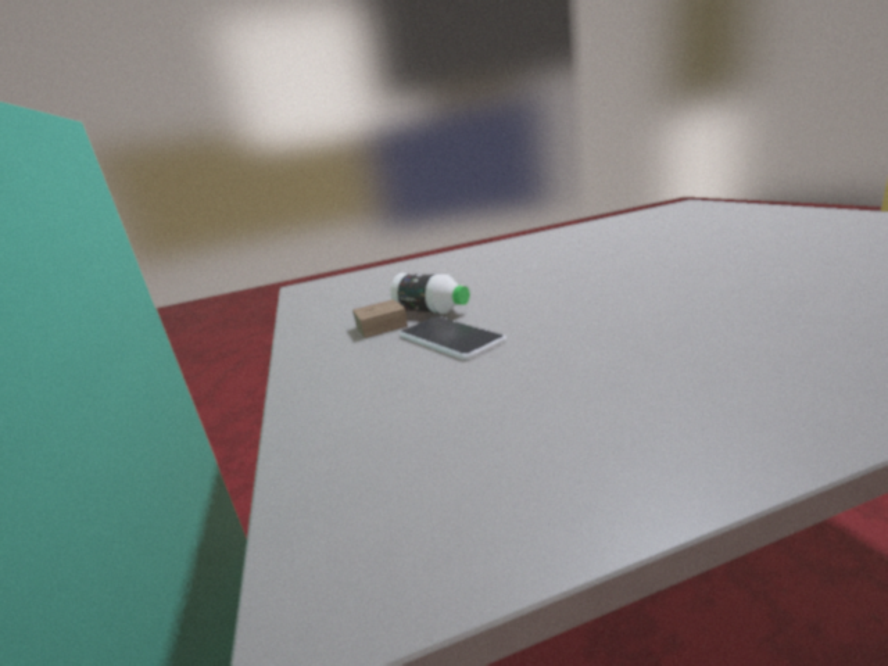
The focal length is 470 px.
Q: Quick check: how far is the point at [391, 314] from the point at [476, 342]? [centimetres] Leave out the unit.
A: 16.0
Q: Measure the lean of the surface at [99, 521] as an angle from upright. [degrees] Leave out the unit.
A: 0
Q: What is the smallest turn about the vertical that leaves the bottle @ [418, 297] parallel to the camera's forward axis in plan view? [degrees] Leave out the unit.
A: 50
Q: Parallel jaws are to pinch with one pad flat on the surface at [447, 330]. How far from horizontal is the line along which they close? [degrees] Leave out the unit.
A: 90
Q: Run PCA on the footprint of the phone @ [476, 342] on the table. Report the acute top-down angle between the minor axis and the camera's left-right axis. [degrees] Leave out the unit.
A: 35
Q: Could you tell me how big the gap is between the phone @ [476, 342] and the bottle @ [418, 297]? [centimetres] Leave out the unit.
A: 1.6
